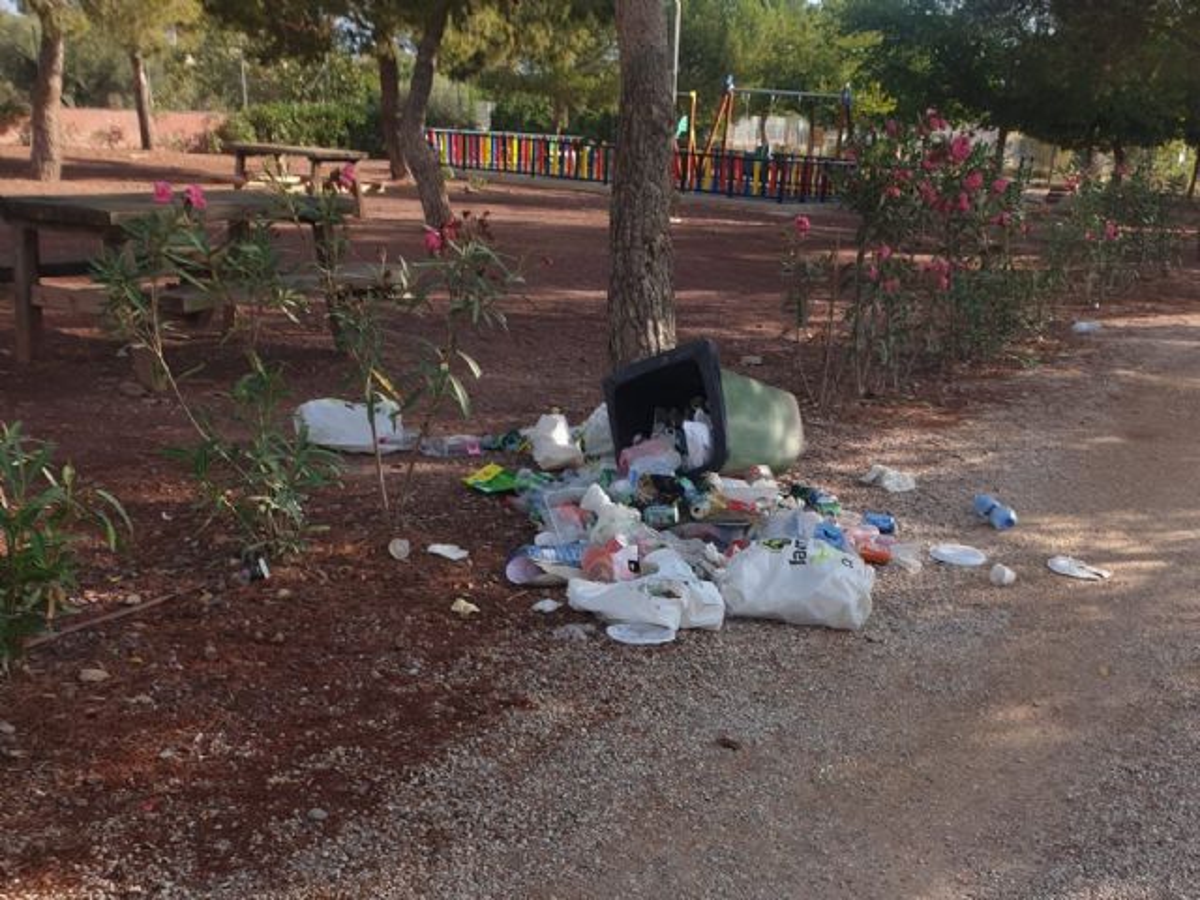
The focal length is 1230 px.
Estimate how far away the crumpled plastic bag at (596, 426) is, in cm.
548.4
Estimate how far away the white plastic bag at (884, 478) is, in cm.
550.8
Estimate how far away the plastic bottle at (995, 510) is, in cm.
512.5
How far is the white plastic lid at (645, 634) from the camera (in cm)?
376.2
